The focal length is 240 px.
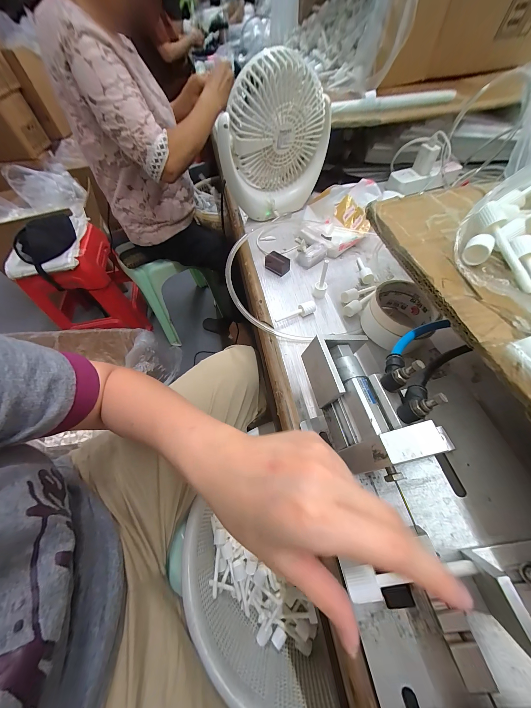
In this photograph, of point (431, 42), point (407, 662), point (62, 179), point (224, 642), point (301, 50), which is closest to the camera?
point (407, 662)

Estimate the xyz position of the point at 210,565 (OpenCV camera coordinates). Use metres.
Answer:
(-0.088, 0.337, 0.375)

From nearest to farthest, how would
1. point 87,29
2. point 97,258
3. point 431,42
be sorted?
point 87,29 → point 431,42 → point 97,258

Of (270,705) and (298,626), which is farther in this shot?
(298,626)

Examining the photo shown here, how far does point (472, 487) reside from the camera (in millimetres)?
188

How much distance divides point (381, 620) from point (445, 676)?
0.040m

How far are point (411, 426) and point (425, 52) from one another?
0.813 m

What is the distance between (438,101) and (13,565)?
34.85 inches

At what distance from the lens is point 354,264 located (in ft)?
1.373

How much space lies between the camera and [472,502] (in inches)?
7.23

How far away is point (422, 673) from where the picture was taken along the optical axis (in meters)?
0.157

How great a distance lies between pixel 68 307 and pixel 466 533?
1.692 metres

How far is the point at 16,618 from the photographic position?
15.9cm

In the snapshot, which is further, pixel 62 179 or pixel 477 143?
pixel 62 179

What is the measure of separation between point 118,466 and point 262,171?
0.537m

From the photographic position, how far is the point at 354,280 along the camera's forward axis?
1.320 feet

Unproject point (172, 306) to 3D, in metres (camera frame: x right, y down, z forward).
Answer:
(-0.524, -0.269, 1.327)

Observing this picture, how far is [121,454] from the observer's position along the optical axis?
319 millimetres

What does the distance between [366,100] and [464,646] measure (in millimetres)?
727

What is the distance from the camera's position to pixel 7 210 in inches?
43.10

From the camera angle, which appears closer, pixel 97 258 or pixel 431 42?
pixel 431 42

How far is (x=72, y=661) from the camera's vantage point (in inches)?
8.19

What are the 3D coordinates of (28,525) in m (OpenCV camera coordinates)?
(-0.176, 0.127, 0.174)
